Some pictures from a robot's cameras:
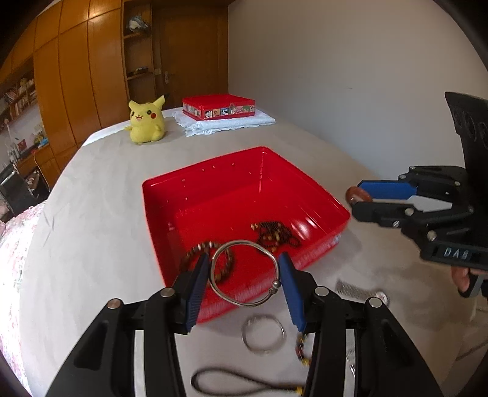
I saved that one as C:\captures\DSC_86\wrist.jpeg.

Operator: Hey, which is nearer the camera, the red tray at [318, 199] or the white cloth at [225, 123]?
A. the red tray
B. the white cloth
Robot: A. the red tray
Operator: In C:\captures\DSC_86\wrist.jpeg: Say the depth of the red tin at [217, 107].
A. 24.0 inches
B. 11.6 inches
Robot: A. 24.0 inches
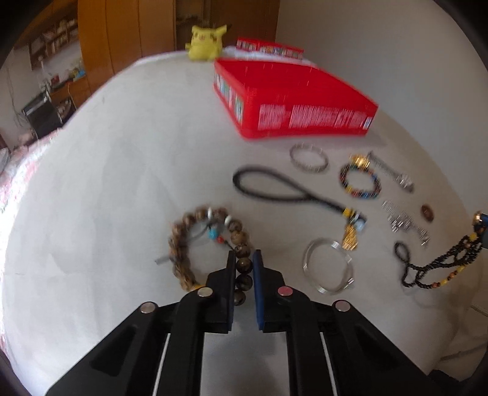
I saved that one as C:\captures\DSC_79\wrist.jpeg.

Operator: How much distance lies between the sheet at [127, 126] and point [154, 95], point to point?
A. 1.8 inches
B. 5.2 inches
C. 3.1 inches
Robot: B. 5.2 inches
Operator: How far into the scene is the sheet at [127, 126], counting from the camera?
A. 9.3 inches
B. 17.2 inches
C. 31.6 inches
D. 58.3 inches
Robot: A. 9.3 inches
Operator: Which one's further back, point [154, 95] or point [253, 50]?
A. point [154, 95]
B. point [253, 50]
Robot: B. point [253, 50]
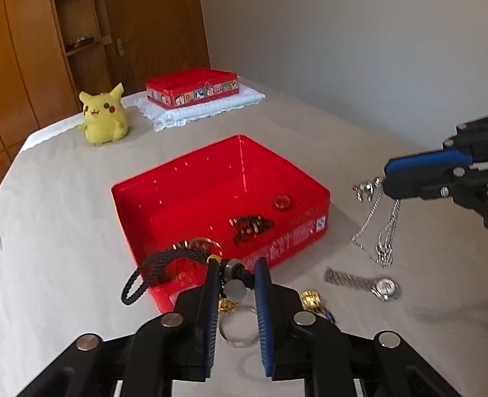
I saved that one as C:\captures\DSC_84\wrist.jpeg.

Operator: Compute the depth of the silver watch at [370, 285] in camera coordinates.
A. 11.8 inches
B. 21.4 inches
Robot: A. 11.8 inches
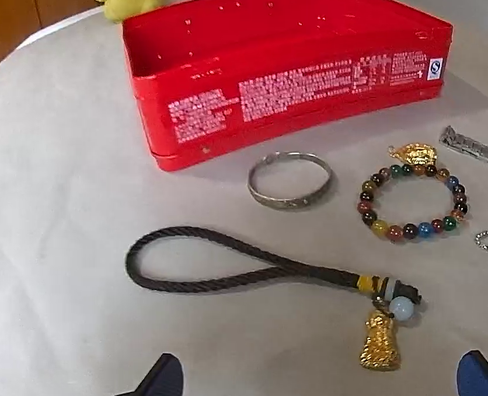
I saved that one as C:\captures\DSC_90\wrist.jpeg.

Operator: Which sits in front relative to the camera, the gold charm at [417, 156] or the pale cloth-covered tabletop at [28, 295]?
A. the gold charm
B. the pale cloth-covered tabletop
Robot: B. the pale cloth-covered tabletop
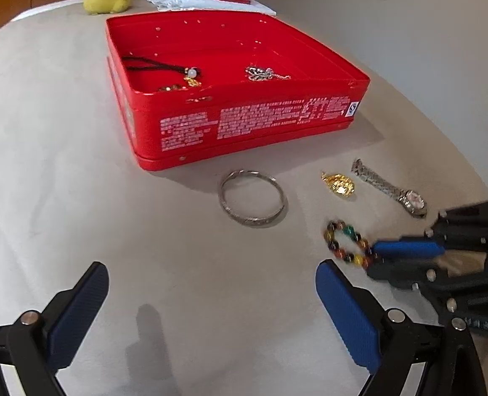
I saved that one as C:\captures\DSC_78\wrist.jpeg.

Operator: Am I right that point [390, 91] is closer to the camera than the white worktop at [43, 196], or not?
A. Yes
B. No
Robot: B. No
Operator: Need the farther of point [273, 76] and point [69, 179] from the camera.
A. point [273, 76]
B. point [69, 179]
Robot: A. point [273, 76]
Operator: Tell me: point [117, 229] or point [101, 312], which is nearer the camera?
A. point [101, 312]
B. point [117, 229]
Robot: A. point [101, 312]
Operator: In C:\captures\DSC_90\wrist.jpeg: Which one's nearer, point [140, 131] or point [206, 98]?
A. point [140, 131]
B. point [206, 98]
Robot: B. point [206, 98]
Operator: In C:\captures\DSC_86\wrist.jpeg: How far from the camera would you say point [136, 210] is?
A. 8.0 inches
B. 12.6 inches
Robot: B. 12.6 inches
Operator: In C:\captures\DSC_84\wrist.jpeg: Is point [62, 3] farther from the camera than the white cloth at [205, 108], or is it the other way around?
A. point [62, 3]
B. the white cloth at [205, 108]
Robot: A. point [62, 3]
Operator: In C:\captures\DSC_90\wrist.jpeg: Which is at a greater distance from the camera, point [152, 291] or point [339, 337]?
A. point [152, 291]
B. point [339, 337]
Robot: A. point [152, 291]
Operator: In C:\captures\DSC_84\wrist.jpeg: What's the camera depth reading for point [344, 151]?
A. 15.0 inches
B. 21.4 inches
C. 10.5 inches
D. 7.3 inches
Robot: B. 21.4 inches
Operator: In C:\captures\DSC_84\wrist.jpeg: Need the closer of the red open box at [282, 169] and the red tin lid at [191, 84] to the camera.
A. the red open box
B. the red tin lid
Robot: A. the red open box
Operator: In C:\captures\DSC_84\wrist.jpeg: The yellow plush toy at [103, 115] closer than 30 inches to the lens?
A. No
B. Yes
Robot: B. Yes
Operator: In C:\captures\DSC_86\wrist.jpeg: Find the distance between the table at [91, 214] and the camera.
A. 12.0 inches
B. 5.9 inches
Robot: A. 12.0 inches
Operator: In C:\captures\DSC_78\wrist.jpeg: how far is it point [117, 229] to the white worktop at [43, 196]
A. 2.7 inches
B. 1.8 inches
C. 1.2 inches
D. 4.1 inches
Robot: A. 2.7 inches
